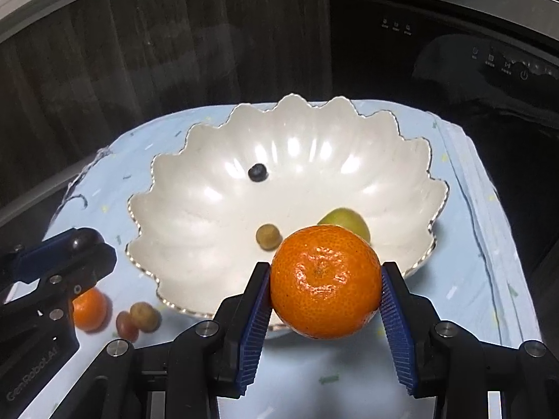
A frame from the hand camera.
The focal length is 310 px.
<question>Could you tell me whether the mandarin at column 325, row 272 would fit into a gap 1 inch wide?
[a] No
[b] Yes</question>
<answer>a</answer>
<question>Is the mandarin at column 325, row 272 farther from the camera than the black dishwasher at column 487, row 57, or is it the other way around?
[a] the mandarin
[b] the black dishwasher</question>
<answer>b</answer>
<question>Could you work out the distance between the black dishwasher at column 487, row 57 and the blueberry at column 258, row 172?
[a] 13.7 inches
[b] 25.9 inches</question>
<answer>a</answer>
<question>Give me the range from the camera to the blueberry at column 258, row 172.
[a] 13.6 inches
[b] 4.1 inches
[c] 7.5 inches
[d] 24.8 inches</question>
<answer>a</answer>
